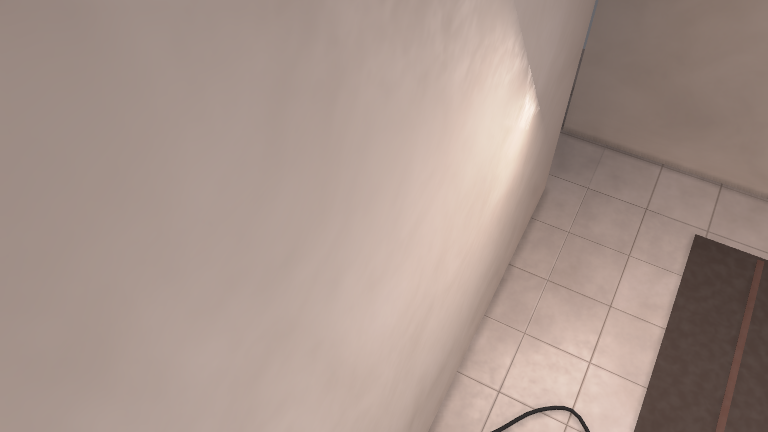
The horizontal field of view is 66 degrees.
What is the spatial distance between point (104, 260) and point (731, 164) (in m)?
3.207

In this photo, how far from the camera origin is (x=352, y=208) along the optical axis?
78.1 centimetres

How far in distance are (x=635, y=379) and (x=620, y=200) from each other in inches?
36.93

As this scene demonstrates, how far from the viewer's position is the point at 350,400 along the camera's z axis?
45.22 inches

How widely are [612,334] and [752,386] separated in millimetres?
582

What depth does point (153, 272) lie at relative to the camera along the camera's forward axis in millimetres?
458

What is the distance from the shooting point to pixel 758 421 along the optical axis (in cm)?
244.1

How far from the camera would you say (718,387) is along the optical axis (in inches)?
99.38

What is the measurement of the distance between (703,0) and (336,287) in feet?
7.476

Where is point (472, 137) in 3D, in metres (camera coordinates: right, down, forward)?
(0.183, -0.163, 1.238)

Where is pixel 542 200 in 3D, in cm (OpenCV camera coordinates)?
(82.4, -8.1, 310.6)

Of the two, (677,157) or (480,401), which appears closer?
(480,401)

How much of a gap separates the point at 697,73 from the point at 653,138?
47.4 cm

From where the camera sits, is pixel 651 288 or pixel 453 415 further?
pixel 651 288

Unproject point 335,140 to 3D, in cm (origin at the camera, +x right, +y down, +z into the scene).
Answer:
(-5.4, -8.3, 65.9)

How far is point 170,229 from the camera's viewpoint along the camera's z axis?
1.501 feet

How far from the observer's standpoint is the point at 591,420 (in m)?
2.498

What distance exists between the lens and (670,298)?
9.074ft

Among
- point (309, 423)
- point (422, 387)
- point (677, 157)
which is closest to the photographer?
point (309, 423)

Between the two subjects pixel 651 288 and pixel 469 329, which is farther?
pixel 651 288

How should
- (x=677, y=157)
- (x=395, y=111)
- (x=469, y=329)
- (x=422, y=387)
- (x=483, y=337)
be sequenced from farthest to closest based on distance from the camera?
(x=677, y=157) > (x=483, y=337) > (x=469, y=329) > (x=422, y=387) > (x=395, y=111)

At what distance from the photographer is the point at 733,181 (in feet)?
9.972

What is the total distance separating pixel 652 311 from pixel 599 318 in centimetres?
24.5
